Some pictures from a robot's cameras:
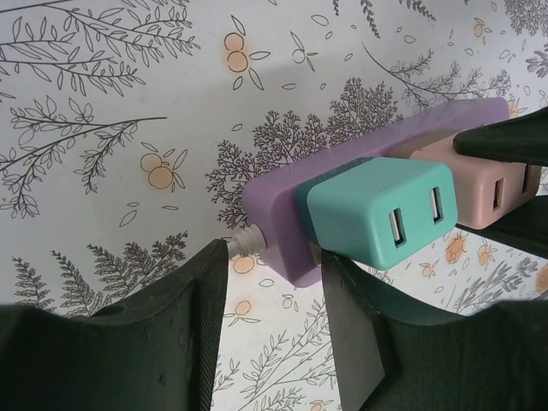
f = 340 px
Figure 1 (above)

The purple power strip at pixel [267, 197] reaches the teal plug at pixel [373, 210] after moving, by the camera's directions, 3.2 cm to the right, 0.5 cm down and 3.6 cm back.
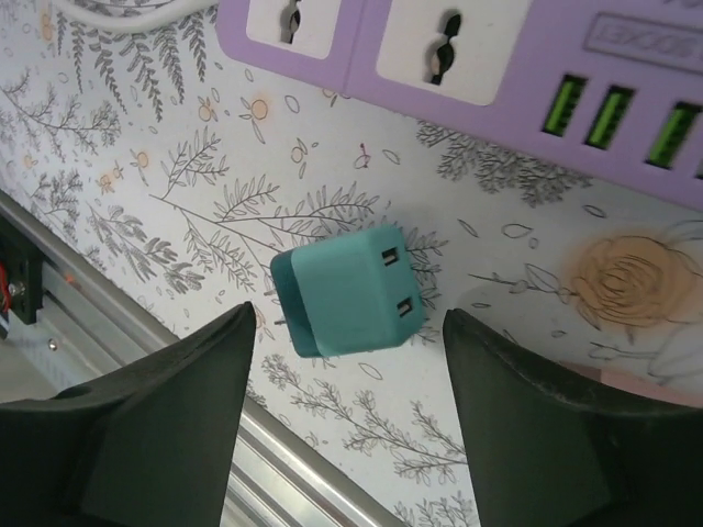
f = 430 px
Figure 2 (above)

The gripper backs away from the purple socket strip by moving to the left.
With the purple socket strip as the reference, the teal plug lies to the left in the picture.
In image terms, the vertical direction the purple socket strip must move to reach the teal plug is down.
